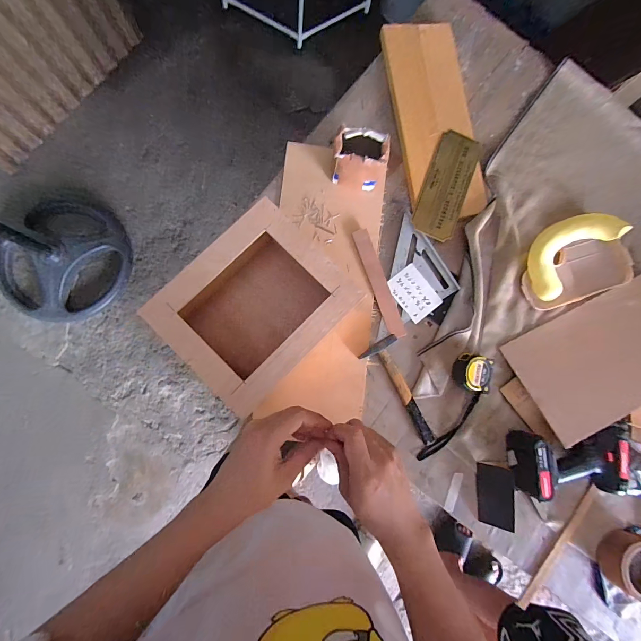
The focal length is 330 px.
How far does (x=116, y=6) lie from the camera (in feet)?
4.375

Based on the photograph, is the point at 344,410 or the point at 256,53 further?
the point at 256,53

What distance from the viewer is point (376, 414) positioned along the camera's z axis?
60.5 centimetres

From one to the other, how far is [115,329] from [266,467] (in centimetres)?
123.7

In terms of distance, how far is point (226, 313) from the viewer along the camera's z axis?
0.585m

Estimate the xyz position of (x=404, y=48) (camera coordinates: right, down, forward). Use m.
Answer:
(0.171, -0.557, 0.681)

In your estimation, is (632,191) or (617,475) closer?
(617,475)

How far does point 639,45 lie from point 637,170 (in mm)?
485

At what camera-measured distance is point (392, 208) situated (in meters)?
0.659

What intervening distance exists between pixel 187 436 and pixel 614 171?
1470 mm

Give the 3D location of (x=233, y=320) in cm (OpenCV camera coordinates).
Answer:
(-15.4, 0.0, 58.6)

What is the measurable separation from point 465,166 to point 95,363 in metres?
1.385

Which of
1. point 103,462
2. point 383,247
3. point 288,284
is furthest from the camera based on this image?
point 103,462

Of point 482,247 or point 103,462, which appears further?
point 103,462

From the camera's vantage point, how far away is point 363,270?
2.065 ft

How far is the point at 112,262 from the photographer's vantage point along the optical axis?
1.296 m

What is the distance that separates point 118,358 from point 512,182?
139.3 cm

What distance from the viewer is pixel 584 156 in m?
0.709

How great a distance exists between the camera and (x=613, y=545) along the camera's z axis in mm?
596

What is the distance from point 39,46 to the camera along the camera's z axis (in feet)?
3.947

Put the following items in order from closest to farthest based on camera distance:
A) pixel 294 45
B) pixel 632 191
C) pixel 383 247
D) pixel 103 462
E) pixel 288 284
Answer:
pixel 288 284 → pixel 383 247 → pixel 632 191 → pixel 103 462 → pixel 294 45

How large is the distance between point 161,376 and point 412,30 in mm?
1287

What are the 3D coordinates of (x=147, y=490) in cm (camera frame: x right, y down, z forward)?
(-64.0, 62.9, 123.4)
